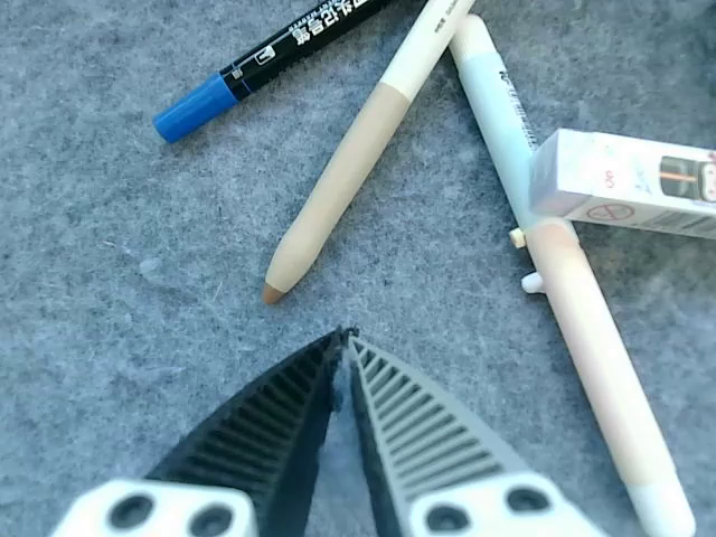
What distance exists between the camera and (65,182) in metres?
0.159

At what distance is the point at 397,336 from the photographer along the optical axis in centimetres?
14.1

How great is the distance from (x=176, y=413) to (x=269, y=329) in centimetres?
3.5

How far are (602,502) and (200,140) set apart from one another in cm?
15.2

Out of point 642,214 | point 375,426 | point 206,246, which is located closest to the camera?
point 375,426

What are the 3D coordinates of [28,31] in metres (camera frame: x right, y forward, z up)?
(-0.110, 0.169, 0.079)

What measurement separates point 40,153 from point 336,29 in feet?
0.332

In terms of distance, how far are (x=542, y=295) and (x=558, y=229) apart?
0.064ft

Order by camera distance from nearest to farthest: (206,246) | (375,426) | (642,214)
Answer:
(375,426), (642,214), (206,246)

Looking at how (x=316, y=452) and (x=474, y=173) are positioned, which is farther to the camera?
(x=474, y=173)

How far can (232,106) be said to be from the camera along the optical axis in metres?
0.161

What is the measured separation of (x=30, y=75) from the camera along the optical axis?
0.546 feet

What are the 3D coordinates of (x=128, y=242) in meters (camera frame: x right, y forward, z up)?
(-0.070, 0.157, 0.007)

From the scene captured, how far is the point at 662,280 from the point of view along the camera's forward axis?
0.139 metres

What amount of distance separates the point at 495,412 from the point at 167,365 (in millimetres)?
95

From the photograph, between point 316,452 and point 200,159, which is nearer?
point 316,452

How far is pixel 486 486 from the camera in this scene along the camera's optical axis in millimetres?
79

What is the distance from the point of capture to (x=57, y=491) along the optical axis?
145mm

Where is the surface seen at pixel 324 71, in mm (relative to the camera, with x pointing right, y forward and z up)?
(-9, 157, 60)

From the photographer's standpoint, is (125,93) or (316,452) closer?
(316,452)

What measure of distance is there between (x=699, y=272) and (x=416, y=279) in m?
0.076

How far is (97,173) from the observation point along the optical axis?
0.531 feet

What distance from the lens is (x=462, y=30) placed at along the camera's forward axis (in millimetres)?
150
